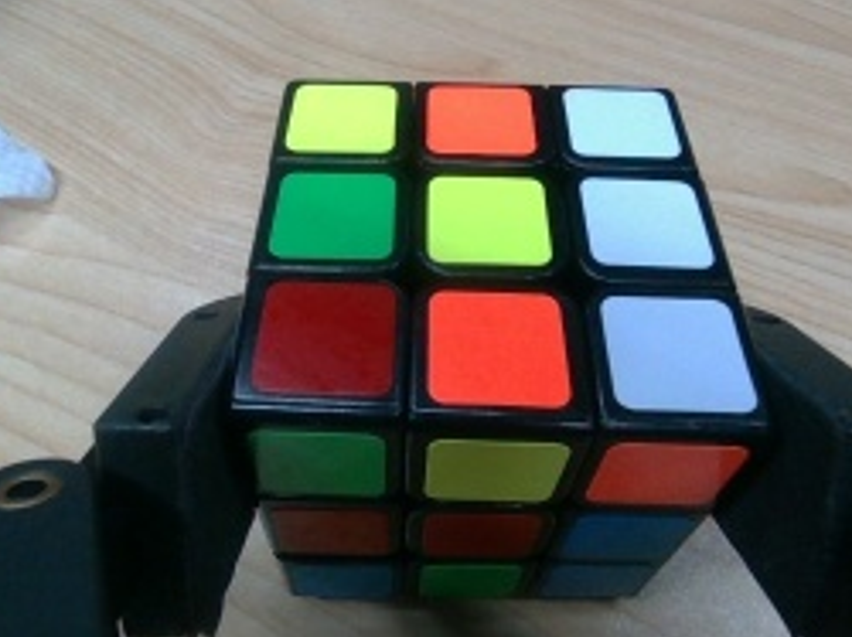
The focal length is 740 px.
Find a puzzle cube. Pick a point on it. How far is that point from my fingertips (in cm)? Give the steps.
Where the fingertips would meet: at (459, 359), depth ~ 11.2 cm
Puzzle cube: at (499, 413), depth ~ 6.9 cm
Ahead = object depth - fingertip depth = 6.9 - 11.2 = -4.3 cm
Right of the fingertips ~ 0.0 cm
Down from the fingertips ~ 0.3 cm
Distance = sqrt(ahead**2 + right**2 + down**2) = sqrt((-4.3)**2 + 0.0**2 + 0.3**2) = 4.3 cm
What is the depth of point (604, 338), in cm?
7.4
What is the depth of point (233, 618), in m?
0.118
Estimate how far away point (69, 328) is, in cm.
14.9
